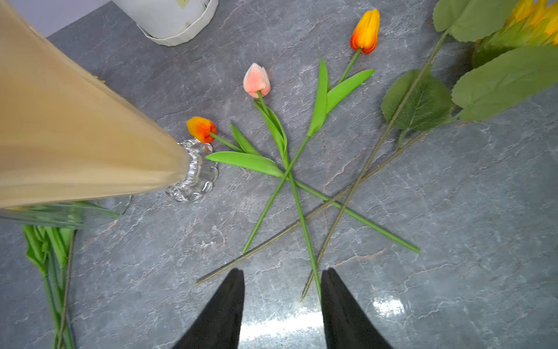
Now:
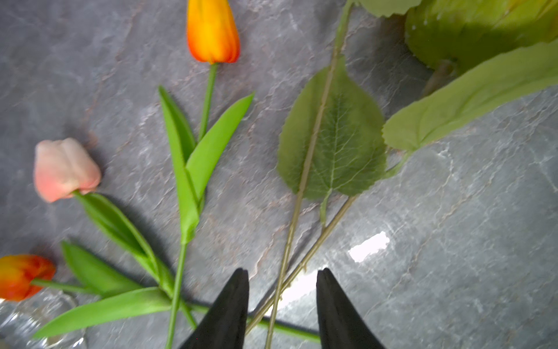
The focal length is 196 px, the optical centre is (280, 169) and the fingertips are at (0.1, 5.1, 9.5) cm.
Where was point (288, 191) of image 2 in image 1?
[378, 127]
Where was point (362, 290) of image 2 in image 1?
[413, 202]
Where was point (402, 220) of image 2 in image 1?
[450, 164]
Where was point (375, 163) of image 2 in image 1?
[442, 115]
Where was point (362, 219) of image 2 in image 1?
[423, 156]
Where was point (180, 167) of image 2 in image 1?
[323, 93]
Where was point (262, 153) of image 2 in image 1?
[368, 104]
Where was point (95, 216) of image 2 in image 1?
[262, 108]
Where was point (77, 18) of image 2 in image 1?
[286, 18]
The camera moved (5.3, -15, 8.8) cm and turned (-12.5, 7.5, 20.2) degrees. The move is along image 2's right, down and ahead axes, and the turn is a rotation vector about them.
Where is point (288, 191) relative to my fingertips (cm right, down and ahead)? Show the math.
Same point in image 1: (378, 127)
Lens distortion: small
Corrected for the turn = (378, 127) rotated by (12.5, -7.5, -20.2) degrees = (327, 54)
Shift in y = 54 − 191 = -137 px
Pixels from centre = 54 − 169 = -115 px
Depth = (focal length × move down − pixels from centre × move ahead) / shift = (196 × (-15) − (-115) × 8.8) / (-137) = (-2940 − (-1012)) / (-137) = -1928 / (-137) = 14.1 cm
Right of the camera ≈ 0.6 cm
Down from the camera ≈ 1.4 cm
Offset = (right, down, depth) − fingertips = (0.6, 1.4, 14.1) − (0.1, 5.1, 9.5) = (0.5, -3.7, 4.6) cm
Between the fingers? no
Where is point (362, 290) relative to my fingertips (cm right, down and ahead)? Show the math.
Same point in image 1: (413, 202)
Lens distortion: small
Corrected for the turn = (413, 202) rotated by (12.5, -7.5, -20.2) degrees = (376, 118)
Shift in y = 118 − 290 = -172 px
Pixels from centre = 118 − 169 = -51 px
Depth = (focal length × move down − pixels from centre × move ahead) / shift = (196 × (-15) − (-51) × 8.8) / (-172) = (-2940 − (-448.8)) / (-172) = -2491.2 / (-172) = 14.5 cm
Right of the camera ≈ 6.1 cm
Down from the camera ≈ 8.4 cm
Offset = (right, down, depth) − fingertips = (6.1, 8.4, 14.5) − (0.1, 5.1, 9.5) = (6.0, 3.3, 5.0) cm
Between the fingers? no
